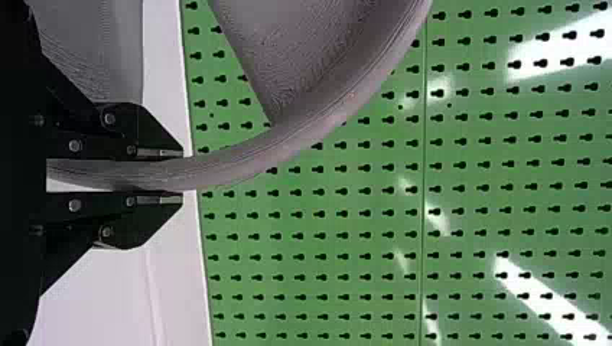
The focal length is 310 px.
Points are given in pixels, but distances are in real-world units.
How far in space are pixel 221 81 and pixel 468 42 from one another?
0.511 m

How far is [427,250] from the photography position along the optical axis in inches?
26.66

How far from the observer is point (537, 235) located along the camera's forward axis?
2.151ft

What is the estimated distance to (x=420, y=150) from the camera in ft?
2.120

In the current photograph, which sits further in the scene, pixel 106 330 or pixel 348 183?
pixel 348 183

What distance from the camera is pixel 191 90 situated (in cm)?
67.0

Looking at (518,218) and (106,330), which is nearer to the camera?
(106,330)

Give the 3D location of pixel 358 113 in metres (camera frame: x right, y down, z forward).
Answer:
(0.106, -0.130, 0.644)

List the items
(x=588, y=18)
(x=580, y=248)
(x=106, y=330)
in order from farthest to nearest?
1. (x=580, y=248)
2. (x=588, y=18)
3. (x=106, y=330)

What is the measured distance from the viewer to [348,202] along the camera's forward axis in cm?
67.9

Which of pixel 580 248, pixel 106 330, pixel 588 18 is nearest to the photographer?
pixel 106 330

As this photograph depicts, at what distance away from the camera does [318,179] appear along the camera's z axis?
0.677 m

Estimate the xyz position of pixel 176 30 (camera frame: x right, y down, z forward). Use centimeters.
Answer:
(-26.3, -29.2, 62.2)

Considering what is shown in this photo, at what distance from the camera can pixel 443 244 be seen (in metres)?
0.672

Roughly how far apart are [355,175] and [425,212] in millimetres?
169

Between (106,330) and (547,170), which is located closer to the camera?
(106,330)

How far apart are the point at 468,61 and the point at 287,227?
0.504m

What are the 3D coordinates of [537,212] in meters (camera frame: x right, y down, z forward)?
(0.484, 0.077, 0.649)

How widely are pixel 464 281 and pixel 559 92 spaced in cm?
43.3

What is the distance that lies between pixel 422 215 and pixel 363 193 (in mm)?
135

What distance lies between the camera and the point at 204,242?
721mm

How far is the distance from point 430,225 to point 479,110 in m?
0.257

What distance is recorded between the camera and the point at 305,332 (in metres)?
0.736
